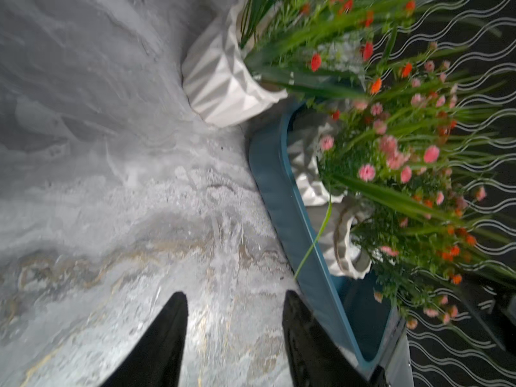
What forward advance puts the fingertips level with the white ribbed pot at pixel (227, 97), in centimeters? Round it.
14cm
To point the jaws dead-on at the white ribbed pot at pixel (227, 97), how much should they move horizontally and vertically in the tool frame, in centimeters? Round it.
1cm left; 7cm up
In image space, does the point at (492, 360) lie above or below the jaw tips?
below
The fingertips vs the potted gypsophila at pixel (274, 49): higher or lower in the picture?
lower
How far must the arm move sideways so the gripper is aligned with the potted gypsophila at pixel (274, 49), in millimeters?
27mm right
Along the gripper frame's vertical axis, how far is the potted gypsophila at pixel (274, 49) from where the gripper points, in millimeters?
99mm up
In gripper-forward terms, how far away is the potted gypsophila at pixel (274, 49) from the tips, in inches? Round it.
5in
